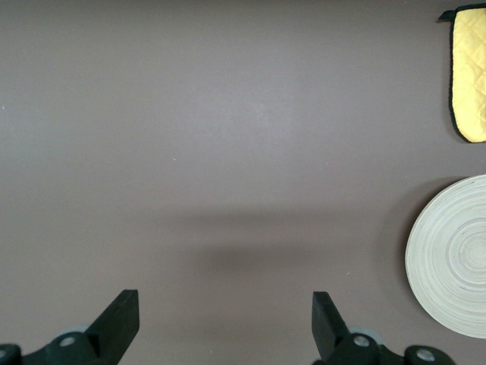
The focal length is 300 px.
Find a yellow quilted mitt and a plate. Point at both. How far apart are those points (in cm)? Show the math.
Yellow quilted mitt: at (468, 37), depth ≈ 49.4 cm
Plate: at (446, 246), depth ≈ 52.5 cm
Difference in the image plane ≈ 36.0 cm
Depth difference = 52.5 - 49.4 = 3.1 cm
Total distance = √(difference in the image plane² + depth difference²) = √(36.0² + 3.1²) = 36.1 cm
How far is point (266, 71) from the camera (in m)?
0.523
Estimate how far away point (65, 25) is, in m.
0.528
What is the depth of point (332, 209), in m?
0.544
